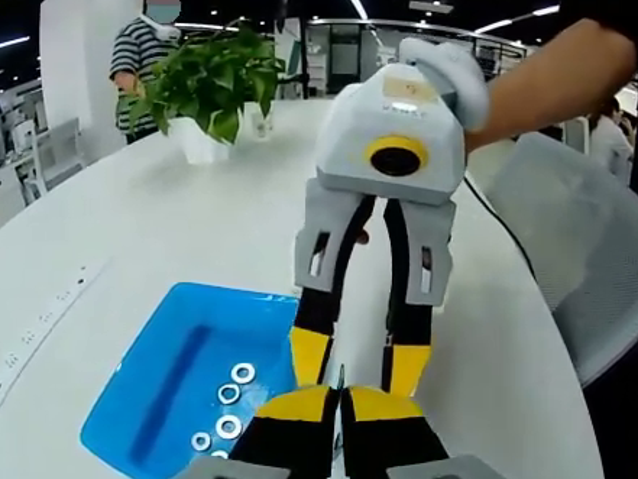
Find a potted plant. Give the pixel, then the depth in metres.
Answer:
(214, 81), 0.518 metres

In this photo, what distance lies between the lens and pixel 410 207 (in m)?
0.17

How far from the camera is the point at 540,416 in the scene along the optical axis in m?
0.17

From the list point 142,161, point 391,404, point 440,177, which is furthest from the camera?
point 142,161

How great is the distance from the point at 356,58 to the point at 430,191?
20.371 ft

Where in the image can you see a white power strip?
(41, 335)

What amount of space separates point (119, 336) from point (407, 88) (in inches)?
12.90

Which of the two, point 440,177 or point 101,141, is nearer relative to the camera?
point 440,177

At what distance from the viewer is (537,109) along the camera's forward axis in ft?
0.64

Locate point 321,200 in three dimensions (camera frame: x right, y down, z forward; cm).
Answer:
(0.2, -2.2, 17.4)

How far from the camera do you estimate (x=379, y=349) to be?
0.826 feet

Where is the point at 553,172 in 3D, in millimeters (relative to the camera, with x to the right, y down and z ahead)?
(372, -110, 374)

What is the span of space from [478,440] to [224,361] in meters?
0.22

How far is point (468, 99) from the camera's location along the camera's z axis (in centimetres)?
12.1

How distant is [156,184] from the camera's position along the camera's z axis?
608 mm

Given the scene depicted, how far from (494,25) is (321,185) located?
249.10 inches

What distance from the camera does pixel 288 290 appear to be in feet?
1.06

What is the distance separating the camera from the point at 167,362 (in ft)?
0.72

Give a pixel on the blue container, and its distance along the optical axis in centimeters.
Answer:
(164,385), 20.9 centimeters

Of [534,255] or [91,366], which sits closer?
[91,366]
